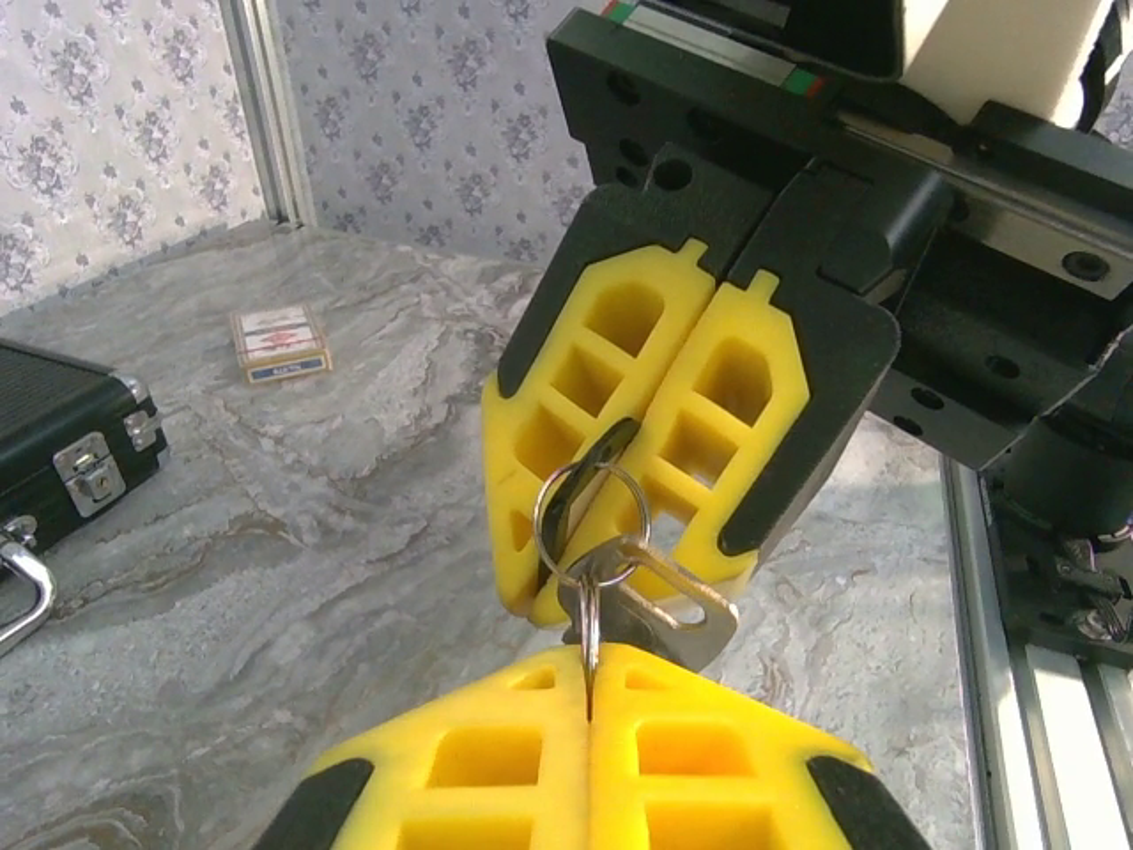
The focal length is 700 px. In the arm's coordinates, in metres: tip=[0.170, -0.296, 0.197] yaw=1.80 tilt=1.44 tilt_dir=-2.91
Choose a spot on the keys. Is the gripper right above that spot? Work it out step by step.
Keys: pixel (685, 608)
Going straight down, the gripper lands: below the picture
Offset right in the picture ≈ 0.016 m
Offset up in the picture ≈ 0.014 m
Picture right, in the arm's axes = (cos(yaw), sin(yaw)) = (cos(1.80), sin(1.80)) = (-0.227, 0.974)
Picture up, in the arm's axes = (-sin(yaw), cos(yaw)) = (-0.974, -0.227)
Move = offset right · picture right + offset up · picture up = 0.016 · (-0.227, 0.974) + 0.014 · (-0.974, -0.227) = (-0.017, 0.012) m
Goal = tip + move = (0.170, -0.296) + (-0.017, 0.012) = (0.153, -0.284) m
Distance to move = √((-0.017)² + 0.012²) = 0.021 m
Lined up (within 0.02 m)? 0.021 ≥ 0.02, so no
